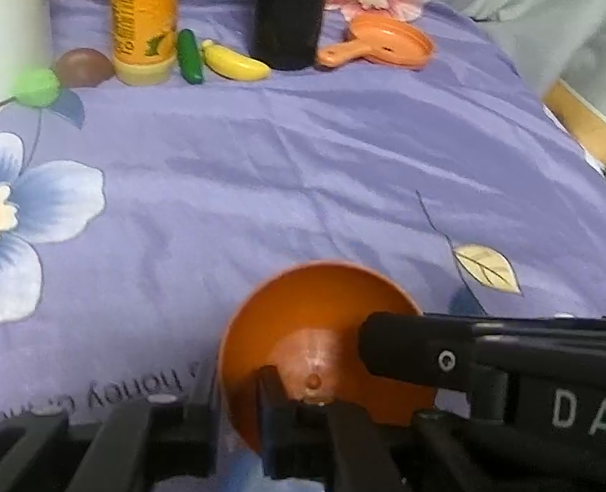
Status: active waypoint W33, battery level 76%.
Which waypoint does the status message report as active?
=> The active waypoint is W33.
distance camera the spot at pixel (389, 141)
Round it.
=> Approximately 0.43m.
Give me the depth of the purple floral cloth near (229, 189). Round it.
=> It's about 0.36m away.
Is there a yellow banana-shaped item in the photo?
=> Yes, there is.
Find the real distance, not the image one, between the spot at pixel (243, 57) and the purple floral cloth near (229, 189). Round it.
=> Roughly 0.15m.
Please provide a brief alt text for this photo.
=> Gripper over an orange bowl on floral fabric
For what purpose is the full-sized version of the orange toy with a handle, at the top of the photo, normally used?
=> A full-sized pan of this kind is normally used for frying food.
